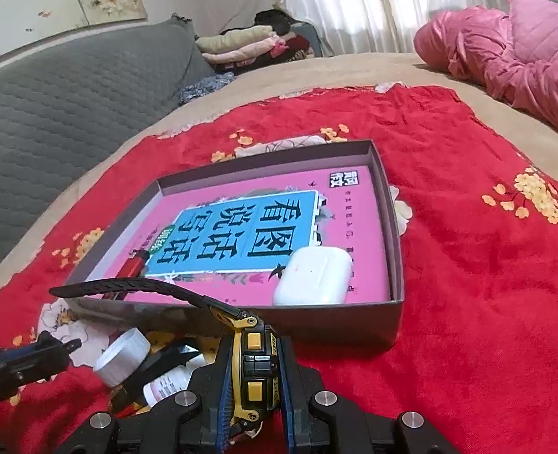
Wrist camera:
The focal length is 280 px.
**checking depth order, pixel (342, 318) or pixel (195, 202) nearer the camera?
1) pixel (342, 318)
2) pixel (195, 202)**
1) pixel (342, 318)

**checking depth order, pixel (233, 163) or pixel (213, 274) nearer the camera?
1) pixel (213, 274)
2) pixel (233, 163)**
1) pixel (213, 274)

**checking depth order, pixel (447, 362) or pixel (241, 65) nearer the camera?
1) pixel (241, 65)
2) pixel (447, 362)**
2) pixel (447, 362)

